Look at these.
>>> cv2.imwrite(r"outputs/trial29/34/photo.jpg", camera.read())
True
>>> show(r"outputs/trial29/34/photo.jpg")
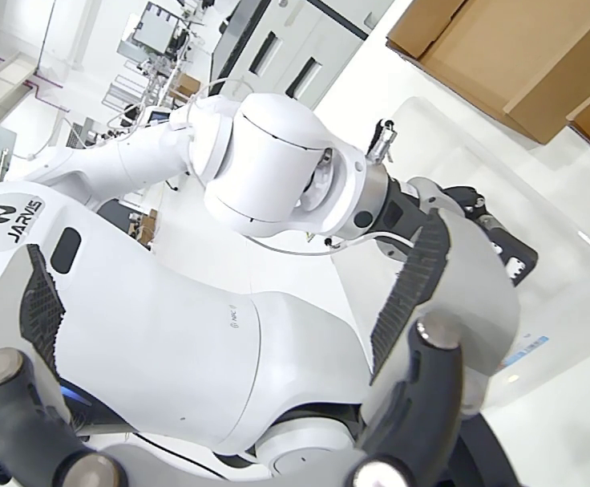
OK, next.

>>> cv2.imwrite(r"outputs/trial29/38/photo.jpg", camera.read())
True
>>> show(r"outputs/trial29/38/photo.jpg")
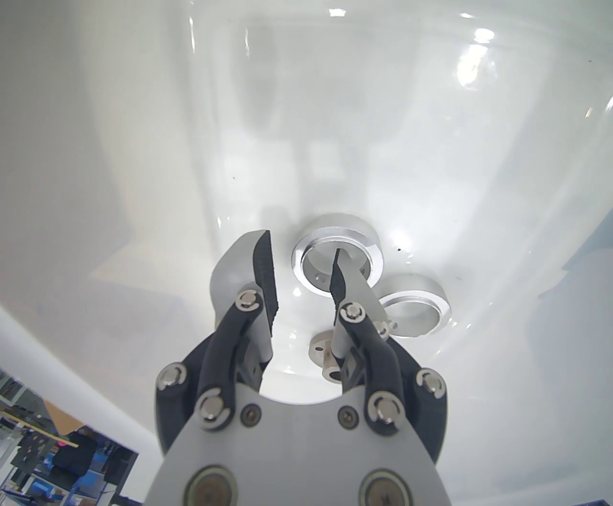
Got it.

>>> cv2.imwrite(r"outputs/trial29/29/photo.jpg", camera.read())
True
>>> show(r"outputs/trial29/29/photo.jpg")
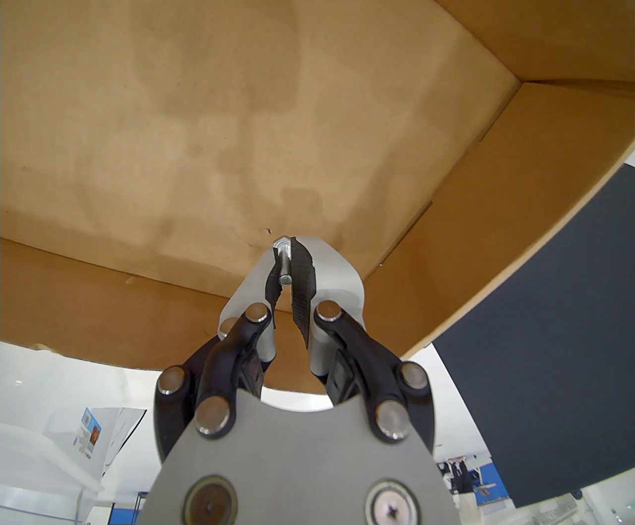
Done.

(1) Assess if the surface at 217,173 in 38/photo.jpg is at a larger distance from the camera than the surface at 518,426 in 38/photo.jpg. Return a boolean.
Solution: False
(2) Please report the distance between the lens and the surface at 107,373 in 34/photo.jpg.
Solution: That's 15 inches.
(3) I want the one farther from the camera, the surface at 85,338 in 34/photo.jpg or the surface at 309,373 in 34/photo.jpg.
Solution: The surface at 309,373 in 34/photo.jpg is deeper.
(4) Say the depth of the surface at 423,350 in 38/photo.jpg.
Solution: The surface at 423,350 in 38/photo.jpg sits about 7 inches away.
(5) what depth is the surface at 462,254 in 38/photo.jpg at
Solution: The depth is 5 inches.
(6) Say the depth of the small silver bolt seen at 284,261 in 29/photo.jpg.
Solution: 5 inches, roughly.
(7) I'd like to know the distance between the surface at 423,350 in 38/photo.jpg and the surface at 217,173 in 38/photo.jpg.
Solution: It comes to 8 inches.
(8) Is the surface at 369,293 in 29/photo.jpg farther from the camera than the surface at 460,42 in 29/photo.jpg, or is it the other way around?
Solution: The surface at 369,293 in 29/photo.jpg is the farther one.
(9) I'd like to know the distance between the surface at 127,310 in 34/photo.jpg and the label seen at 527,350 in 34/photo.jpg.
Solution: Straight line: 15 inches.
